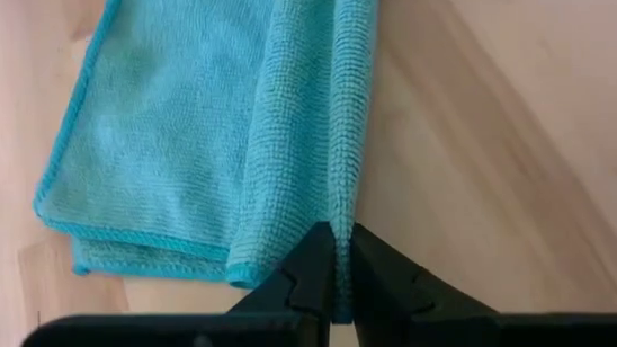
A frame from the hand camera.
To line up with the light blue towel @ (205, 160), the gripper must shift left.
In the wrist camera frame, the gripper points at the light blue towel @ (205, 160) by going up.
For the fingertips to be even with the light blue towel @ (205, 160), the arm must advance 36 mm.
